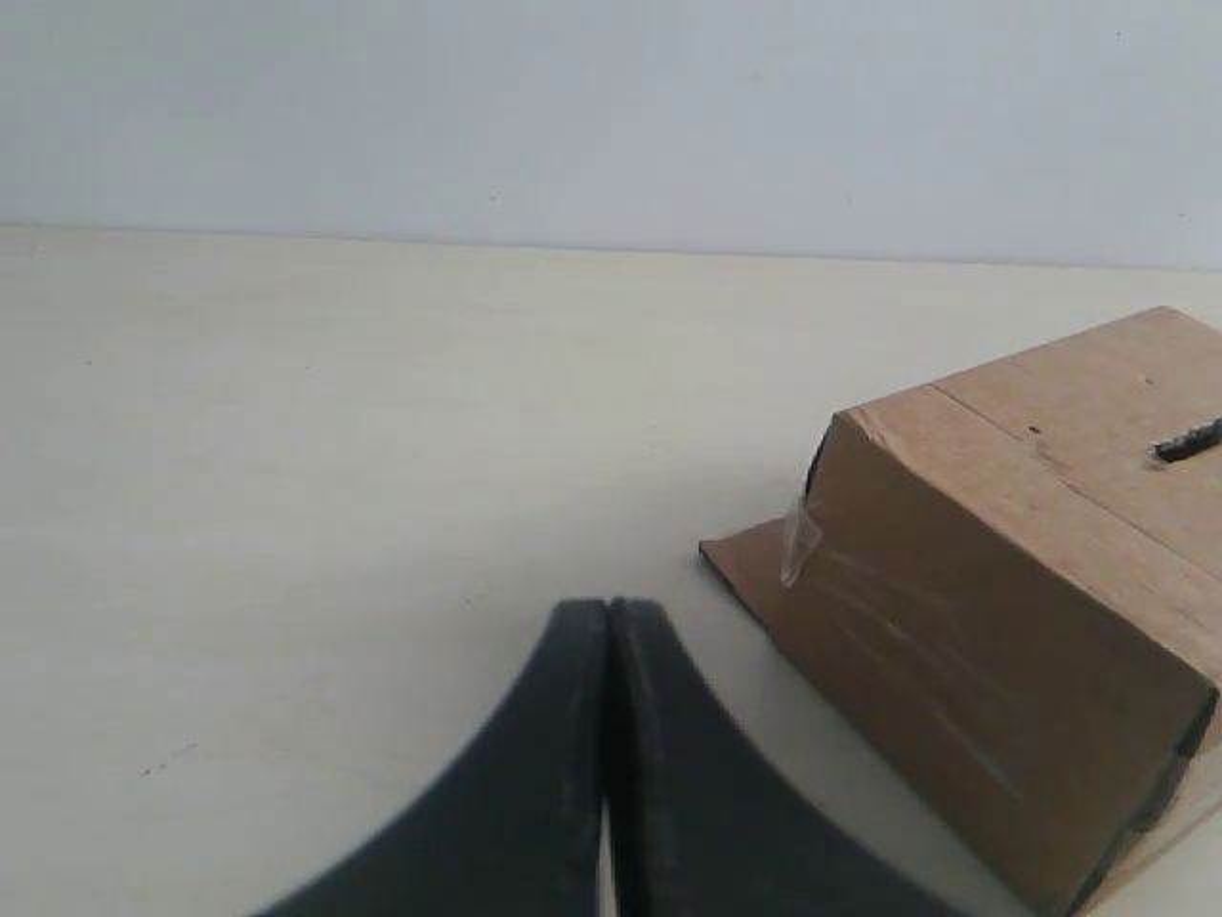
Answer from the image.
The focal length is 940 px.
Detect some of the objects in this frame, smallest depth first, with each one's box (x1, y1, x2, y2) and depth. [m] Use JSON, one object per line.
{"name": "brown cardboard box", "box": [701, 309, 1222, 915], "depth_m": 0.263}
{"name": "small black object", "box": [1151, 418, 1222, 464], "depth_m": 0.313}

